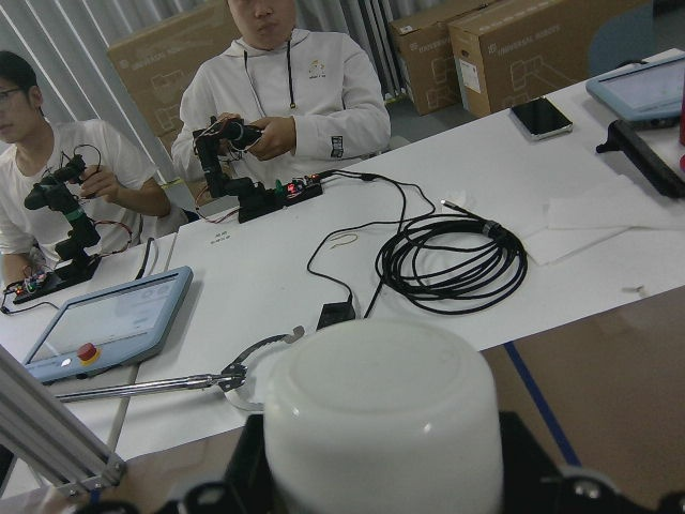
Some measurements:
How far are the white desk located at (332, 220) and the surface at (176, 48) from each other in cm? Answer in a sentence.
The distance from the white desk located at (332, 220) to the surface at (176, 48) is 204.6 cm.
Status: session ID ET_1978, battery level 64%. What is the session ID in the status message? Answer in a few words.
ET_1978
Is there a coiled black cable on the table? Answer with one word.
Yes
What depth does the camera see the white desk located at (332, 220) at in cm? Answer in a sentence.
From where the picture was taken, the white desk located at (332, 220) is about 99.0 cm away.
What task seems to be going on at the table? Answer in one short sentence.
Two people are handling small black robot arms mounted on the table.
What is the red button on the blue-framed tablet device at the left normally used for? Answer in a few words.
Stopping the robot in an emergency
